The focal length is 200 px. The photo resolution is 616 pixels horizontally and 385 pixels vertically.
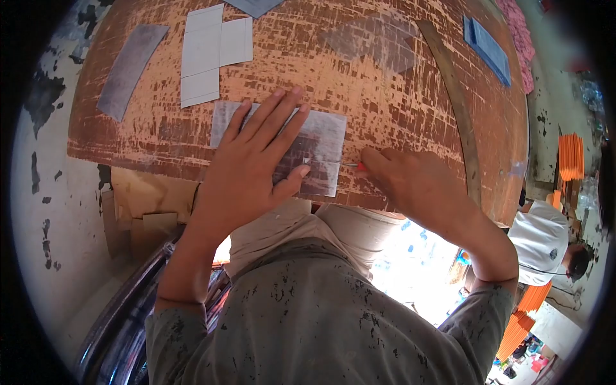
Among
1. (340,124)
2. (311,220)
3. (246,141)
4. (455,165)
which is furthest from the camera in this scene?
(311,220)

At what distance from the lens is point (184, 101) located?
202mm

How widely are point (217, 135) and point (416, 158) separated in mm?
237

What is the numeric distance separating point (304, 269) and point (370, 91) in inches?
12.19

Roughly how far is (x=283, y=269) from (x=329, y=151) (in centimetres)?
22.7

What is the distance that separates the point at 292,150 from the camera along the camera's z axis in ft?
0.79

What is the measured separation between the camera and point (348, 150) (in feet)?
0.83

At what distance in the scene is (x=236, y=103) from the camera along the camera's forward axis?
0.718 feet

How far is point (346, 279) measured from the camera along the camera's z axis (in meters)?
0.34

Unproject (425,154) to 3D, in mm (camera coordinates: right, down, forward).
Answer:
(126, -41, 194)

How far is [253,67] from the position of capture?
0.21m

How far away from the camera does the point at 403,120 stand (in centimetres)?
25.1

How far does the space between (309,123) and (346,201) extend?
11.5 cm

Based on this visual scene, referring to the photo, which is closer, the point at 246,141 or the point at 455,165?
the point at 246,141

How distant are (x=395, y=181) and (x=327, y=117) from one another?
114 millimetres

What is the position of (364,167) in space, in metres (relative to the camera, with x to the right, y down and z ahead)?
(0.059, -0.027, 0.222)

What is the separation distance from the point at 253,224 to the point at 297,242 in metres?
0.10

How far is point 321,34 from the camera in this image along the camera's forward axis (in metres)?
0.21

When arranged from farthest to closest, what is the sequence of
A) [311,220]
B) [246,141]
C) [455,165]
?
[311,220] > [455,165] > [246,141]

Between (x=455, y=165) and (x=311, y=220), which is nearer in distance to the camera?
(x=455, y=165)

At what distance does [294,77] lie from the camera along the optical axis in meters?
0.22

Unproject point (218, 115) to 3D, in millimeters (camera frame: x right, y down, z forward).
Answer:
(-119, -95, 216)
